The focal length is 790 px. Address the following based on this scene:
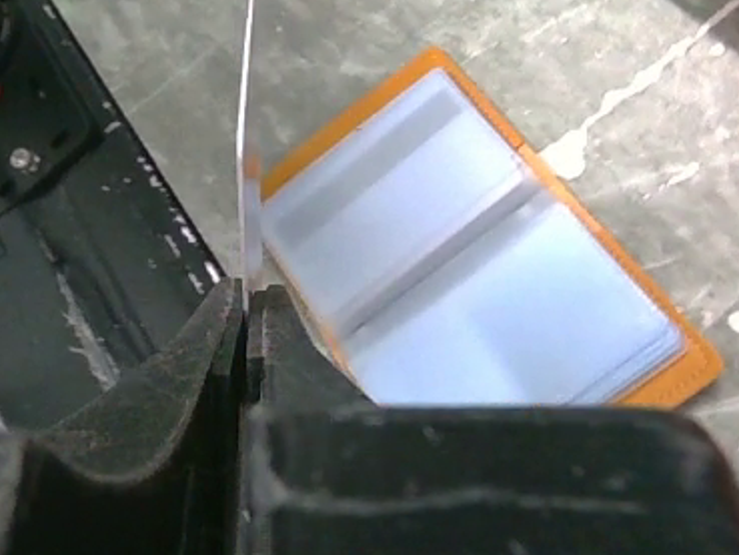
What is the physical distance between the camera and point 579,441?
3.5cm

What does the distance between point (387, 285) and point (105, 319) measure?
5.01 inches

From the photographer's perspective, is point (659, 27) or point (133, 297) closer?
point (659, 27)

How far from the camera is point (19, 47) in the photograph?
373mm

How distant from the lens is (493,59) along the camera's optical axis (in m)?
0.308

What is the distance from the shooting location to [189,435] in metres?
0.079

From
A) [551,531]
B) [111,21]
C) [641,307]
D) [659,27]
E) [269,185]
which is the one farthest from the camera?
[111,21]

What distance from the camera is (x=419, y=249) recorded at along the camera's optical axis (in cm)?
28.8

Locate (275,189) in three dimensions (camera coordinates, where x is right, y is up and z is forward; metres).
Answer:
(-0.039, 0.036, 0.320)

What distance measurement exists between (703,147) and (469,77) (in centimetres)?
8.7

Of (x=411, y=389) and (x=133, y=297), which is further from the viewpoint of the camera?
(x=133, y=297)

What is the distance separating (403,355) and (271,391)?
193 millimetres

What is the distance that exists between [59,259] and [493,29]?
0.211 metres

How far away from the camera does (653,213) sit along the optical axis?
28.0 centimetres

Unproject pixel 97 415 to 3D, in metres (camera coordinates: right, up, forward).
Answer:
(-0.030, -0.015, 0.084)

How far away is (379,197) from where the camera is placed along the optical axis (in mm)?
297

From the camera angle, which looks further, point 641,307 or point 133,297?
point 133,297

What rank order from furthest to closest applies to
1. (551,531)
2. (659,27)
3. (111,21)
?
(111,21), (659,27), (551,531)

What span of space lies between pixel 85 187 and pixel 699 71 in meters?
0.258

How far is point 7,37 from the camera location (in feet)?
1.202

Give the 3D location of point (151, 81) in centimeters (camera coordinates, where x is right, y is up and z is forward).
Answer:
(-10.2, 9.2, 35.6)

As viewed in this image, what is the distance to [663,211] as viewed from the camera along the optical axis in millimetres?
279

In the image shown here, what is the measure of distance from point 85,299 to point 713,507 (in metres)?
0.330
